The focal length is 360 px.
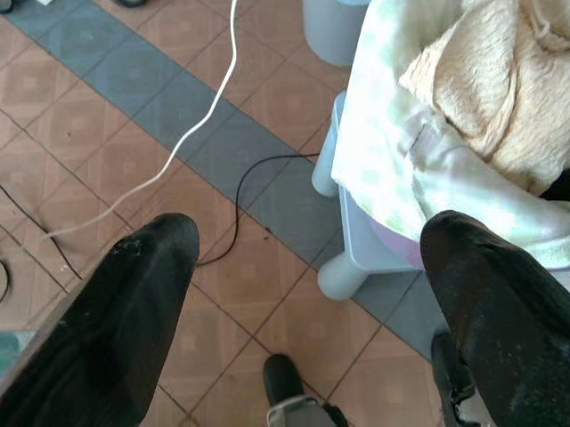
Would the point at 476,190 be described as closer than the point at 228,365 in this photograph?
Yes

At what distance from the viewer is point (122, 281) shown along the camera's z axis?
63 millimetres

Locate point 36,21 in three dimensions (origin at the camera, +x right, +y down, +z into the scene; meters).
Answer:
(-0.667, -0.508, 0.951)

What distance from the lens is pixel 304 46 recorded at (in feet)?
3.042

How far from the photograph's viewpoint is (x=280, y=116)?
2.899 ft

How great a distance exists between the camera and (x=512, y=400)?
6.5 centimetres

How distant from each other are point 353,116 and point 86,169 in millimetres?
807

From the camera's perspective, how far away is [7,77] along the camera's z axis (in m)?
0.913

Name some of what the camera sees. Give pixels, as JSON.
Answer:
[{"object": "thin black cable", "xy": [237, 195]}]

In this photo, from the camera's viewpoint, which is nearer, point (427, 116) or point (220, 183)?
point (427, 116)

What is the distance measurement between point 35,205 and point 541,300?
99.2 cm

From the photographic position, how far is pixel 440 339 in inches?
28.16

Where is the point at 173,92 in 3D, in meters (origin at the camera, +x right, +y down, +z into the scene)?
(-0.285, -0.301, 0.900)

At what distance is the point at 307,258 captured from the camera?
0.792 metres

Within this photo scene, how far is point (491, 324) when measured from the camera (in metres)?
0.070

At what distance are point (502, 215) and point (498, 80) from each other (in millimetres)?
73

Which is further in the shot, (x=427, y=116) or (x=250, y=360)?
(x=250, y=360)

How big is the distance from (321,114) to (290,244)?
331mm
